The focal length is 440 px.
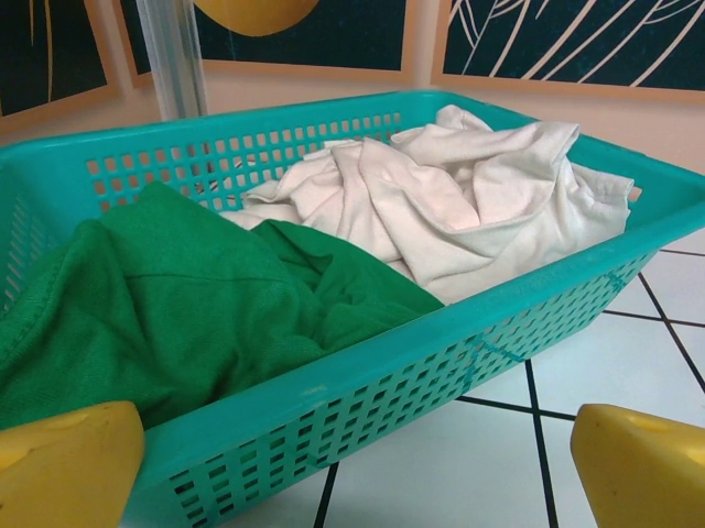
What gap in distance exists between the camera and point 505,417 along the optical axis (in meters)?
0.232

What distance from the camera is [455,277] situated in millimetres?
286

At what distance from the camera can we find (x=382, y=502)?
0.194m

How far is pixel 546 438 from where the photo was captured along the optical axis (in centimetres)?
22.2

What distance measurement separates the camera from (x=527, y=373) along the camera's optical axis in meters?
0.257

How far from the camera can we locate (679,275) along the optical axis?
344mm

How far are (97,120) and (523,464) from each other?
410 mm

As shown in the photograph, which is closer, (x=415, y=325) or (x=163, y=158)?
(x=415, y=325)

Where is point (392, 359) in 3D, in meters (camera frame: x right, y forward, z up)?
(0.012, 0.129, -0.027)

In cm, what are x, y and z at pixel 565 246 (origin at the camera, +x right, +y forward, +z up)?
(14.1, 28.4, 1.3)

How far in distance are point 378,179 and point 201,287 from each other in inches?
5.99

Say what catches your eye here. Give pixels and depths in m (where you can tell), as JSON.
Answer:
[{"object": "teal basket", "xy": [364, 389]}, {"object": "metal post", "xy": [182, 61], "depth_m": 0.449}, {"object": "crumpled green t-shirt", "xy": [166, 298]}]

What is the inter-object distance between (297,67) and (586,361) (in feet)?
1.248

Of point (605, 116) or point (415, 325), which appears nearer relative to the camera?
point (415, 325)

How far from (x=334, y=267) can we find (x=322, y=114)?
16.7 centimetres

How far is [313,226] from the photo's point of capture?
10.61 inches

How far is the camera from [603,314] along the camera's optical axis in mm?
304

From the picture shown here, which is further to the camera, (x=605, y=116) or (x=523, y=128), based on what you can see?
(x=605, y=116)
